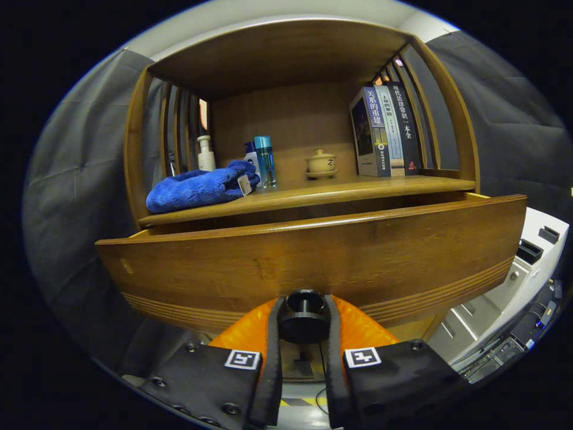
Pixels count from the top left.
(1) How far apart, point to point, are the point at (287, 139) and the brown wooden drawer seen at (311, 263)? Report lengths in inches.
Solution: Around 21.4 in.
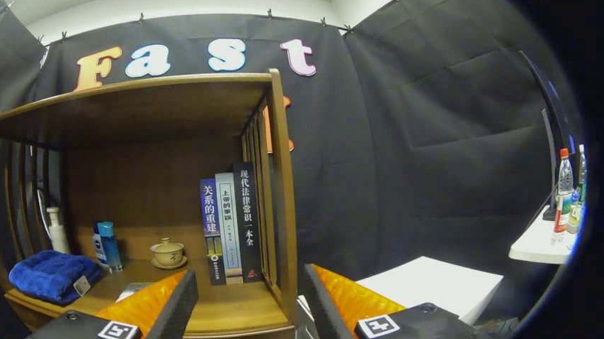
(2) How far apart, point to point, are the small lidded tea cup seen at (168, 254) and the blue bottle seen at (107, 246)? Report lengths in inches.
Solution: Around 6.4 in.
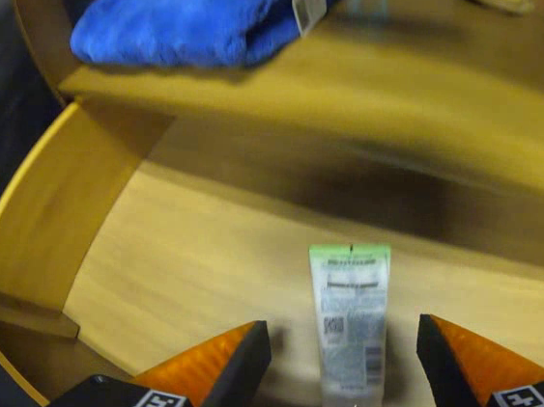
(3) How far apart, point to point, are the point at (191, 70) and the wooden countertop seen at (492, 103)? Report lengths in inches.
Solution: Around 7.9 in.
